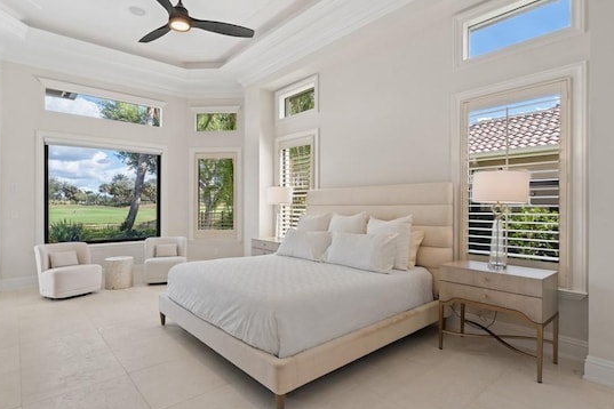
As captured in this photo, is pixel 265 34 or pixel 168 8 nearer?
pixel 168 8

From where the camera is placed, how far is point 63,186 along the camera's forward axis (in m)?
5.73

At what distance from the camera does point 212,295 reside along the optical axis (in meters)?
2.82

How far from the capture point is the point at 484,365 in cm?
285

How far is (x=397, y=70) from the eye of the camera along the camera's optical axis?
14.0ft

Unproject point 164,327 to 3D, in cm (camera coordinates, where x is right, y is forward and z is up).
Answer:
(-149, 361, -128)

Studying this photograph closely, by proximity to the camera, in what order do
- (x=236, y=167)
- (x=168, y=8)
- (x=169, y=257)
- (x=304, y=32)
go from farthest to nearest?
(x=236, y=167), (x=169, y=257), (x=304, y=32), (x=168, y=8)

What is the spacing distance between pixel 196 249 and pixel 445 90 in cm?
522

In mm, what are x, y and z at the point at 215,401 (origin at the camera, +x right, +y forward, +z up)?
(-599, 2266, -1288)

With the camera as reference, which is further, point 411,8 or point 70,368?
point 411,8

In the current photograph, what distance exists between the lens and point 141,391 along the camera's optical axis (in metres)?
2.36

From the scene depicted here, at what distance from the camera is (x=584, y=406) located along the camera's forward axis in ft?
7.47

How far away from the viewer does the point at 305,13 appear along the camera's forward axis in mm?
4440

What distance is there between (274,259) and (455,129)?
7.74 feet

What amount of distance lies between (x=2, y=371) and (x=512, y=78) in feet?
16.1

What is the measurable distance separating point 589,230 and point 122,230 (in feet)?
21.8

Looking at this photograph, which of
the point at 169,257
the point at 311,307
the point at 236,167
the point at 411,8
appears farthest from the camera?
the point at 236,167

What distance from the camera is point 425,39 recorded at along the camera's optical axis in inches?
157

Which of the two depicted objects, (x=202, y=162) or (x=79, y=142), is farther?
(x=202, y=162)

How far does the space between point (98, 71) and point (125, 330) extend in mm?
4554

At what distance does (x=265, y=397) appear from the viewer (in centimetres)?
234

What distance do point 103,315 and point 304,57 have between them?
4257 millimetres

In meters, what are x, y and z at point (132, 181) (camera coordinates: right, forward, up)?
(-3.28, 6.48, 0.44)
